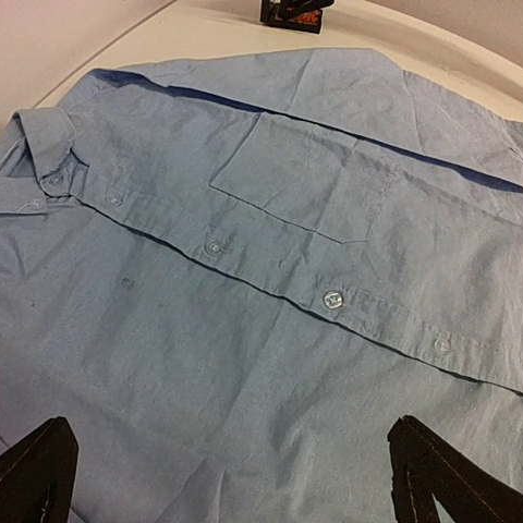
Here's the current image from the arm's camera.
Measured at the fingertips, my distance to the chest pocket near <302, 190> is 223 mm.
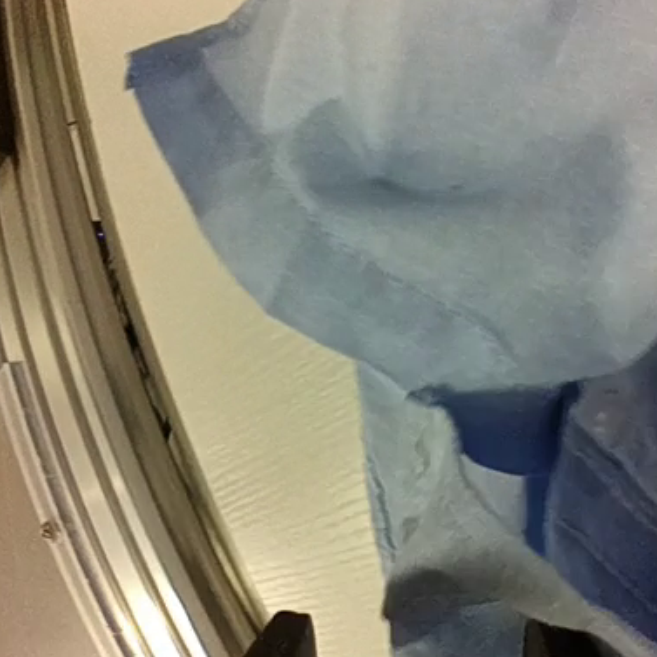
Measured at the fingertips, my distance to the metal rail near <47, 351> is 225 mm.
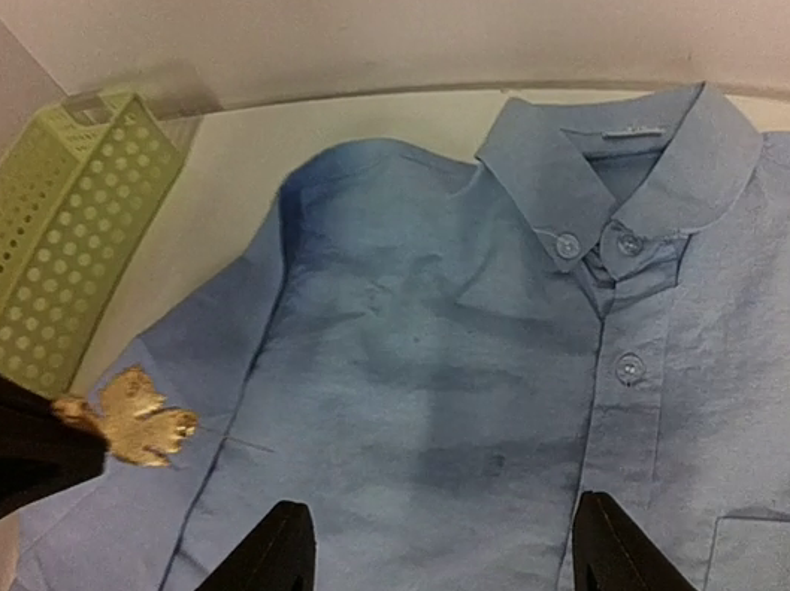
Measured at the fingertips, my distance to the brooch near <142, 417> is 99 mm.
